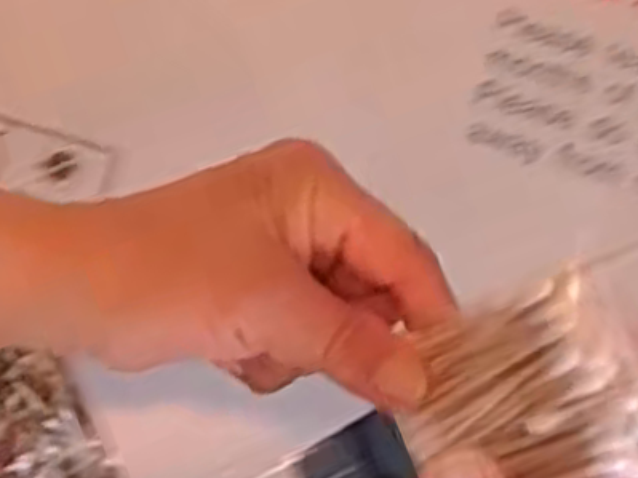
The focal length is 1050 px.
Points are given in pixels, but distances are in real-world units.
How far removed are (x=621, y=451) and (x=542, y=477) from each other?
0.027m

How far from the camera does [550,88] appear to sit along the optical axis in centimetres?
48.0

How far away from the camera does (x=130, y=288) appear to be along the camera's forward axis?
0.944 feet

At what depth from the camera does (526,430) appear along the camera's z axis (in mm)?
272

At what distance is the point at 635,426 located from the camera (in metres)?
0.249

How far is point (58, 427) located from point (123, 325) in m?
0.580

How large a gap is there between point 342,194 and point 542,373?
0.078m

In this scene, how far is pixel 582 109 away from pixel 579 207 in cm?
4.7

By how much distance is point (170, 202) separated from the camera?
0.300 metres

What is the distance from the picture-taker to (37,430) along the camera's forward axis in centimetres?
84.3

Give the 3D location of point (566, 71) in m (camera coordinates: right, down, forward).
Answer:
(0.114, -0.078, 0.482)

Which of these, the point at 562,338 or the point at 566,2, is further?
the point at 566,2

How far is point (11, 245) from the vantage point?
0.966 ft

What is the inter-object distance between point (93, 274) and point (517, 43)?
0.266 m

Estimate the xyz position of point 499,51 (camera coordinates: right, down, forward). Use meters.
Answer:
(0.083, -0.086, 0.480)

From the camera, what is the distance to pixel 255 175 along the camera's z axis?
30.6cm

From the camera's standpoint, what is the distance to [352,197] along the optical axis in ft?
1.002

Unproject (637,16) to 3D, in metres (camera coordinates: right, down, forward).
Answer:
(0.148, -0.104, 0.486)
